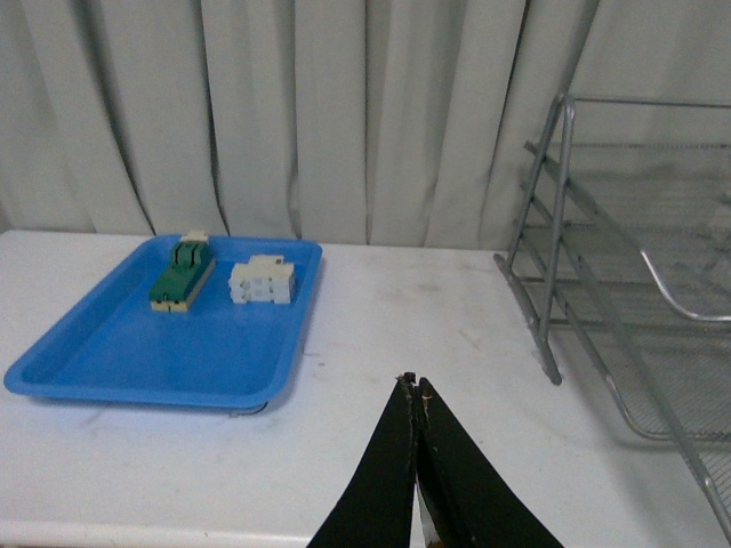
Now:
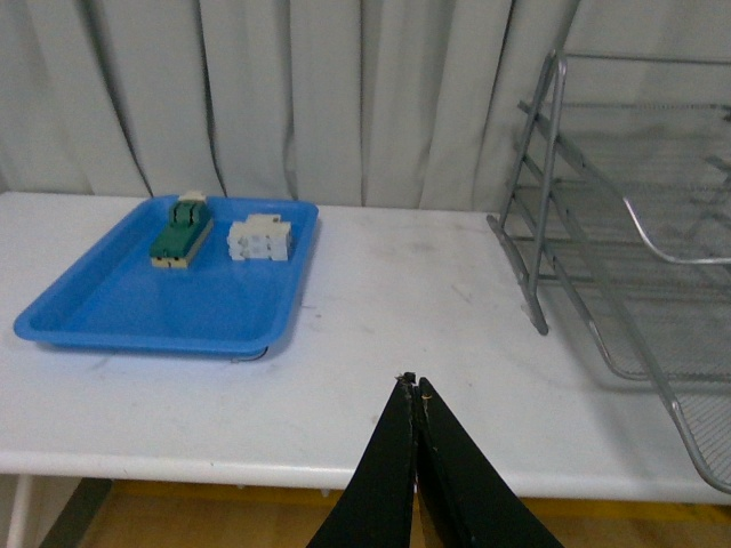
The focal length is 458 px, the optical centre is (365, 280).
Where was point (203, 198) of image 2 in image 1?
[206, 238]
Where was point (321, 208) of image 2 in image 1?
[325, 247]
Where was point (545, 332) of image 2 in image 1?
[558, 382]
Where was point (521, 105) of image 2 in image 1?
[528, 146]
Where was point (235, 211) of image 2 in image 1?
[238, 251]
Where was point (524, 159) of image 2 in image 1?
[532, 199]
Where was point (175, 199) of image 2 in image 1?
[177, 239]
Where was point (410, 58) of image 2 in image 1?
[415, 99]
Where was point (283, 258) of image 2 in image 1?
[286, 301]
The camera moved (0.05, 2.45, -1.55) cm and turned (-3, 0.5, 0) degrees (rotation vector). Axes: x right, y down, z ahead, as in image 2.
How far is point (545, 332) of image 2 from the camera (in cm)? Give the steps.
In image 1: (558, 382)
Lens distortion: small
With the camera's turn undone = (558, 382) rotated by (3, -0.5, 0) degrees = (551, 357)
Disparity in y = 357 - 332 = 25 px
Pixels from centre = 357 - 280 = 77 px
Depth = (focal length * move down - pixels from centre * move ahead) / disparity = (458 * 2.45 - 77 * (-1.55)) / 25 = (1122.1 - (-119.35)) / 25 = 1241.45 / 25 = 49.7 cm
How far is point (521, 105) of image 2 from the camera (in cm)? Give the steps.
In image 1: (528, 146)
Lens distortion: small
With the camera's turn undone = (528, 146) rotated by (3, -0.5, 0) degrees = (526, 120)
Disparity in y = 120 - 105 = 15 px
Pixels from centre = 120 - 280 = -160 px
Depth = (focal length * move down - pixels from centre * move ahead) / disparity = (458 * 2.45 - (-160) * (-1.55)) / 15 = (1122.1 - 248) / 15 = 874.1 / 15 = 58.3 cm
